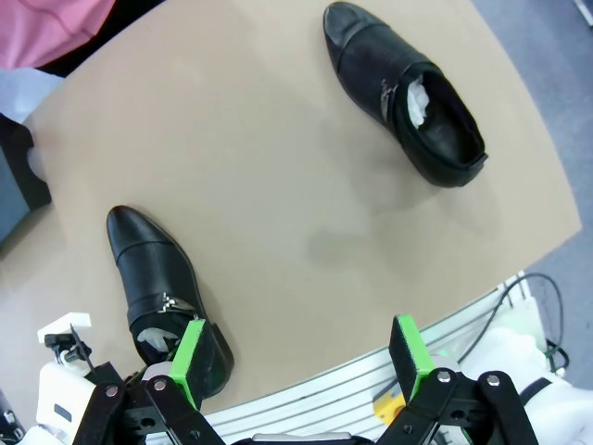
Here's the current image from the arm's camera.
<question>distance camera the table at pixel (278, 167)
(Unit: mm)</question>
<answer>I'd say 410 millimetres.</answer>
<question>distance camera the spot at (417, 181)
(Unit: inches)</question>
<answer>I'd estimate 15 inches.</answer>
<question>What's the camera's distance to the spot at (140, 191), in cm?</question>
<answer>43 centimetres or so.</answer>
